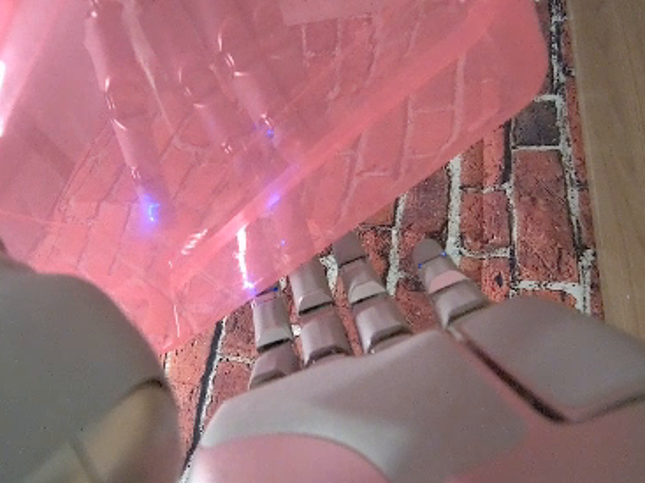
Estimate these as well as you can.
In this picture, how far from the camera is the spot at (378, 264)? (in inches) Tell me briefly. Roughly 19.8 inches.
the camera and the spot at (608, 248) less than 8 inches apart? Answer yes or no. No.
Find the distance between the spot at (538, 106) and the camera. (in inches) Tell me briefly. It's about 23.7 inches away.
